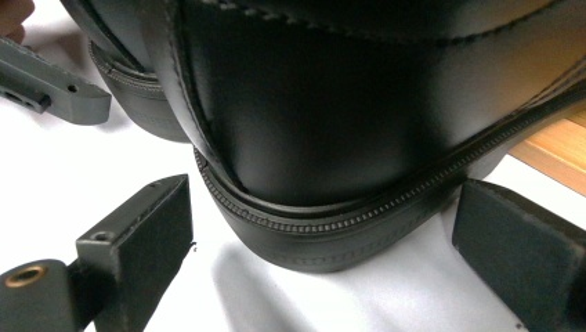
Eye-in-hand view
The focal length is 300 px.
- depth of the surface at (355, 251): 79 millimetres.
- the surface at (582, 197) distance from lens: 106 millimetres.
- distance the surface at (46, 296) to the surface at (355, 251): 64 millimetres.
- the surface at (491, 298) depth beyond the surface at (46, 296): 46 millimetres.
